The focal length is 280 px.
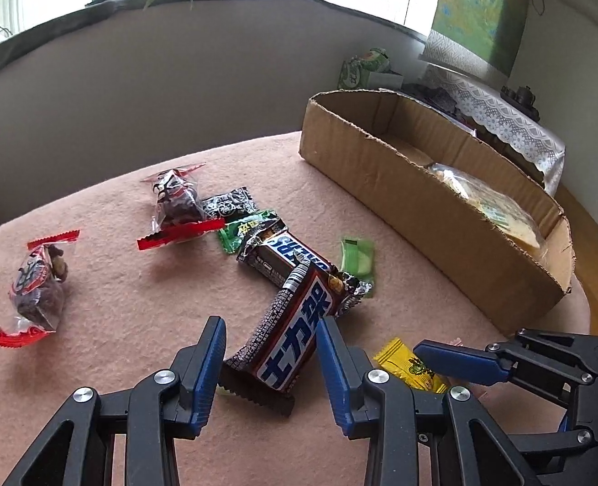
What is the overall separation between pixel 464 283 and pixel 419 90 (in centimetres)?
106.2

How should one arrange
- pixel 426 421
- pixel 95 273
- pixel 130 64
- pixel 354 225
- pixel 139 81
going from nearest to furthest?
pixel 426 421 < pixel 95 273 < pixel 354 225 < pixel 130 64 < pixel 139 81

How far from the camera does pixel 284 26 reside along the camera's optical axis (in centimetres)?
57.4

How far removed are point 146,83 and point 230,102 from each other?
0.767 ft

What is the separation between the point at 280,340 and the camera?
11.8cm

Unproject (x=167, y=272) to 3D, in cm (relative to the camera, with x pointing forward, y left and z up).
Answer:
(15.9, 8.1, -1.8)

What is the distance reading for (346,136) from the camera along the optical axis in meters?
0.204

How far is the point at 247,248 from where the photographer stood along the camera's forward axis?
6.66 inches

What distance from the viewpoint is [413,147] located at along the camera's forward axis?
325 millimetres

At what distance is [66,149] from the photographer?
44.9 centimetres

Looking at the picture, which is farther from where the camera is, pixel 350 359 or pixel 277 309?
pixel 277 309

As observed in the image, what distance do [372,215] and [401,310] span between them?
0.088m

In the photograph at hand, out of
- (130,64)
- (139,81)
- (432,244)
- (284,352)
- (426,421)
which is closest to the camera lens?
(426,421)

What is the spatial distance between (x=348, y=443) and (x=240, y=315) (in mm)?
91

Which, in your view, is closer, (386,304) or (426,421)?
(426,421)

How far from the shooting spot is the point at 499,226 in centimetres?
18.9

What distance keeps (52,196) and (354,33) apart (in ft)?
3.221

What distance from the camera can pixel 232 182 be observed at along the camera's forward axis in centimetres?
22.7

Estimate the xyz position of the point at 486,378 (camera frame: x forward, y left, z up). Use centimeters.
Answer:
(11.1, -10.1, -6.9)

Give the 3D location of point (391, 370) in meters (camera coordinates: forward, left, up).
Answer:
(0.136, -0.052, -0.068)

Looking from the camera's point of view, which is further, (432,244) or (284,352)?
(432,244)

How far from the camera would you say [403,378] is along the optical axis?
13.1 centimetres

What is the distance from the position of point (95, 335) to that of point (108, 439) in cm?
8.8
